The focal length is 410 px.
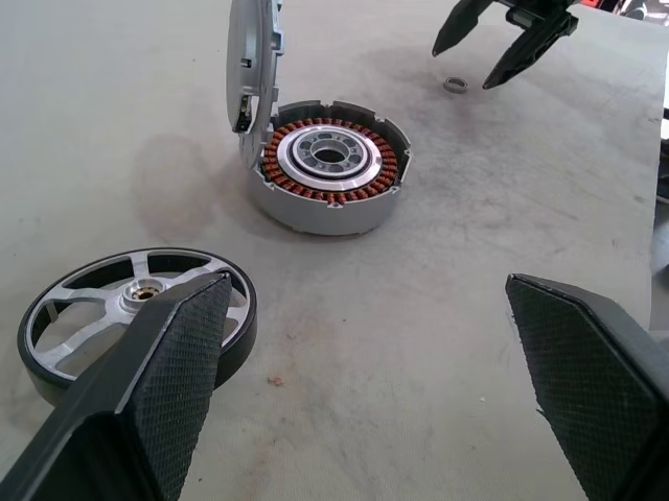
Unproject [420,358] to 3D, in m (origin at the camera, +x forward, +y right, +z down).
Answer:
(0.182, 0.039, 0.048)

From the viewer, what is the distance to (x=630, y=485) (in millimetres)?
62

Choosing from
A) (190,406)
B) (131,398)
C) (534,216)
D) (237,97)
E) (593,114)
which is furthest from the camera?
(593,114)

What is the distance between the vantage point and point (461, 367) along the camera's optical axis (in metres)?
0.181

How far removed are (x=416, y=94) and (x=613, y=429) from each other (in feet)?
0.992

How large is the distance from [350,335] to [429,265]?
6.1cm

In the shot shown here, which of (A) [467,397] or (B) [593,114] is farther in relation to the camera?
(B) [593,114]

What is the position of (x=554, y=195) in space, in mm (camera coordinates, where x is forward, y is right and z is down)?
(266, 144, -37)

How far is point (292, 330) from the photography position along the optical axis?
0.604 ft

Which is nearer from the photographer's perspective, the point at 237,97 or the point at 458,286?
the point at 237,97

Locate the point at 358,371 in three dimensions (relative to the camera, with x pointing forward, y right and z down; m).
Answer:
(0.175, 0.010, 0.051)

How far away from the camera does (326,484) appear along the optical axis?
0.147 meters

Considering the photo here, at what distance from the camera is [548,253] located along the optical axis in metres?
0.232

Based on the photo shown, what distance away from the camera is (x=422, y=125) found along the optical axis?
29.8cm

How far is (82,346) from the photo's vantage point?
13.5 cm

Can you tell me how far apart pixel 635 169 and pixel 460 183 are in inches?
5.69

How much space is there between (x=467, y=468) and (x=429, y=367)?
1.63 inches

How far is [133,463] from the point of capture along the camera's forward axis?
59mm

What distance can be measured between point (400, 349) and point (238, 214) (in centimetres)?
11.2

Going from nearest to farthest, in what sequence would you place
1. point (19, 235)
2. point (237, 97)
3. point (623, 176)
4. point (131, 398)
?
point (131, 398)
point (237, 97)
point (19, 235)
point (623, 176)

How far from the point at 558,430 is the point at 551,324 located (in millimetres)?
21

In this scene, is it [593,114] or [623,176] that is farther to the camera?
[593,114]

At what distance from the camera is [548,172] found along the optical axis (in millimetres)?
280
